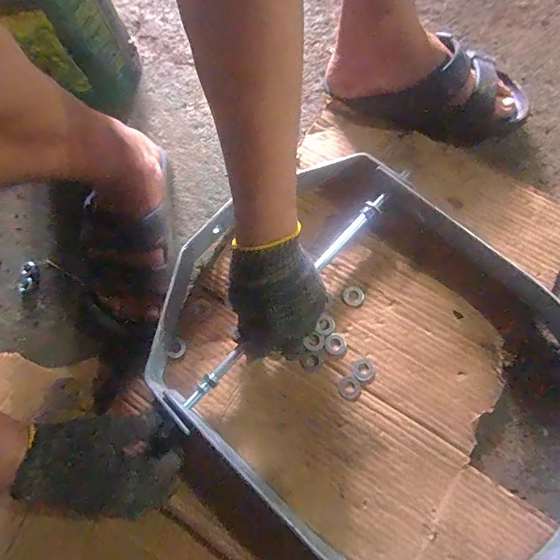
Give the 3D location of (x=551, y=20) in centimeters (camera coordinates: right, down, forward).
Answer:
(41.3, -39.5, 57.6)

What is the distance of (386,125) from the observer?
527 mm

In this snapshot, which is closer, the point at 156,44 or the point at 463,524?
the point at 463,524

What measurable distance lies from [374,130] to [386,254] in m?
0.185

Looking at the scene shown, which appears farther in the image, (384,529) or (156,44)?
(156,44)

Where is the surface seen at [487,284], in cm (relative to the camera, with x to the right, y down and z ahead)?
(25.4, 0.6, 46.2)

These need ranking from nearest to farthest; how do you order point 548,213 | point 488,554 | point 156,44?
point 488,554 → point 548,213 → point 156,44

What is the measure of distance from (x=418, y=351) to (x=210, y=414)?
0.259m

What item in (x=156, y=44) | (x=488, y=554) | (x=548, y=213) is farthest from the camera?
(x=156, y=44)

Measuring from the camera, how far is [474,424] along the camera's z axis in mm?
432

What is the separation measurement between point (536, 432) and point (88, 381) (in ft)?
1.755

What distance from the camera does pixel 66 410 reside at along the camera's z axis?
17.64 inches

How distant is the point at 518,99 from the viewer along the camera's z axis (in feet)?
1.673

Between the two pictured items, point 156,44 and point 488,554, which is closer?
point 488,554

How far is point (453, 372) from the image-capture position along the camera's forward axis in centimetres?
44.5

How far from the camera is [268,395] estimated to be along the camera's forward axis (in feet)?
1.474

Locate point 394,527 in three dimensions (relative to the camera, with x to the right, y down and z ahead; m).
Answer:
(0.124, 0.268, 0.410)

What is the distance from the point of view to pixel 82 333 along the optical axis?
48.0 cm

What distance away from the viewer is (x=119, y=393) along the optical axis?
456mm

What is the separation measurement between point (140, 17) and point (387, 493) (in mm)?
792

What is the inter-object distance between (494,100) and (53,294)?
0.632m

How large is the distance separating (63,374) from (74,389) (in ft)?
0.082

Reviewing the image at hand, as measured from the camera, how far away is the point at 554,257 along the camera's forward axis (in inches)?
18.90
